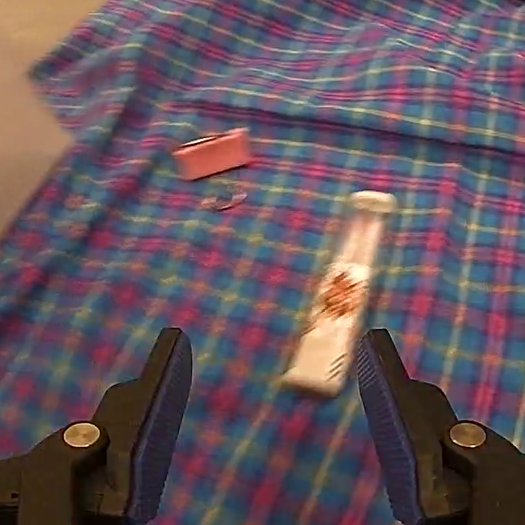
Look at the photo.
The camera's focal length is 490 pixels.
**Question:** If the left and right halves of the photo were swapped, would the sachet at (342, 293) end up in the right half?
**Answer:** No.

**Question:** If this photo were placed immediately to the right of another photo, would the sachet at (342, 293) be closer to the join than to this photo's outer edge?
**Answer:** No.

